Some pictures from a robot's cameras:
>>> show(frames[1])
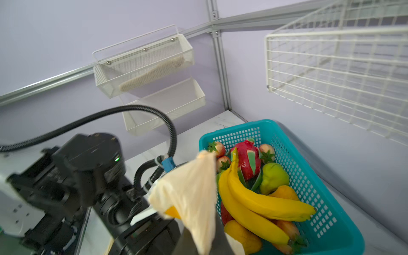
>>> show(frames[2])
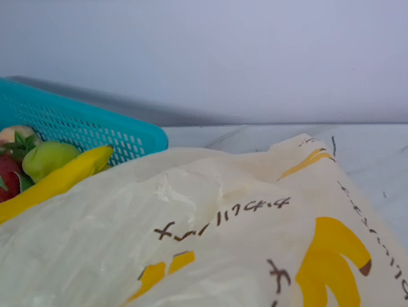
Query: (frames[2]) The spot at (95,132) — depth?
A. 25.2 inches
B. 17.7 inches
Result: B.
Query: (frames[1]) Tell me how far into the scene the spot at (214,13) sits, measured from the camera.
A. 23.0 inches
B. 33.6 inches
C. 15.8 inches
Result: A.
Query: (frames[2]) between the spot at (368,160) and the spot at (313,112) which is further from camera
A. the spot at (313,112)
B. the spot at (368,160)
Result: A.
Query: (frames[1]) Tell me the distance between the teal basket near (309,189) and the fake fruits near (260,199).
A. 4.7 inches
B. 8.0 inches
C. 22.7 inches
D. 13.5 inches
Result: A.
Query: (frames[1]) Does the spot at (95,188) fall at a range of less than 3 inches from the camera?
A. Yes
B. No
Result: B.
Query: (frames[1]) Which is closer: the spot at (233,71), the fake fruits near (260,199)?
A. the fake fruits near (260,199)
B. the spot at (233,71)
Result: A.
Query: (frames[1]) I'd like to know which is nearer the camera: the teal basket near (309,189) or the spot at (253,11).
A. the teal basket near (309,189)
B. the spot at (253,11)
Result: A.
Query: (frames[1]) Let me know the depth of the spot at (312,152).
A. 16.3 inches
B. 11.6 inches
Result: A.
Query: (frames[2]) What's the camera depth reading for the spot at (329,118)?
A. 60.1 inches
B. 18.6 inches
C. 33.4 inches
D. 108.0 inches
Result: B.
